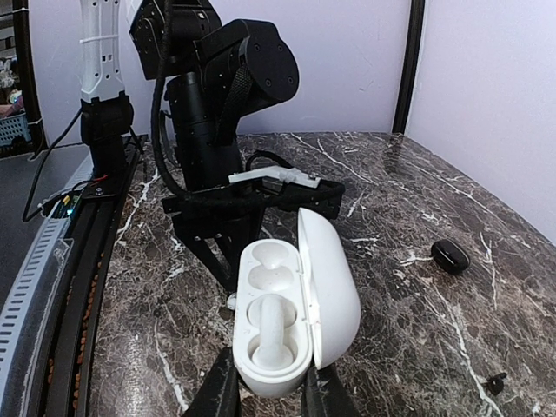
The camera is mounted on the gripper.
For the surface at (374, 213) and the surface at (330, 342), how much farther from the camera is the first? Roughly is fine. About 36 centimeters further away.
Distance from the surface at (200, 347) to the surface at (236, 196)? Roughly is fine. 13 centimeters or so.
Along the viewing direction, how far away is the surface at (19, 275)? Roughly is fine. About 27 centimeters from the camera.
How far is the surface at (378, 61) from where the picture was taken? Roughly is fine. 72 centimeters.
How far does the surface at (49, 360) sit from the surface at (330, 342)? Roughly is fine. Looks like 27 centimeters.
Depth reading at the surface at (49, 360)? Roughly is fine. About 20 centimeters from the camera.
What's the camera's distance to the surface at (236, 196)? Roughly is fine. Approximately 24 centimeters.
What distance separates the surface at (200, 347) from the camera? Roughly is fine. Around 23 centimeters.
